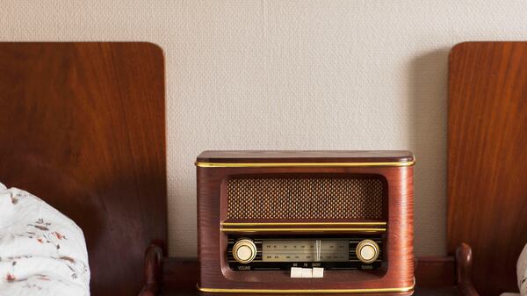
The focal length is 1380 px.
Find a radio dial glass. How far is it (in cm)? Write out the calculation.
Location: (305, 250)
Opposite edges: (262, 250), (348, 249)
Span in pixels = √((348 - 262)² + (250 - 249)²) = 86 px
True span ≈ 12.7 cm
Depth = focal length · true span / span in pixels = 1380 · 12.7 / 86 = 203.8 cm
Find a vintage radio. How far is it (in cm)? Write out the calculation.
Location: (305, 225)
Opposite edges: (198, 223), (412, 225)
Span in pixels = √((412 - 198)² + (225 - 223)²) = 214 px
True span ≈ 31.4 cm
Depth = focal length · true span / span in pixels = 1380 · 31.4 / 214 = 202.5 cm
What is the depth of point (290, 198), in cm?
202.7
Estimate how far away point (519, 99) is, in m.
2.20
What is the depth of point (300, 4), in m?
2.21
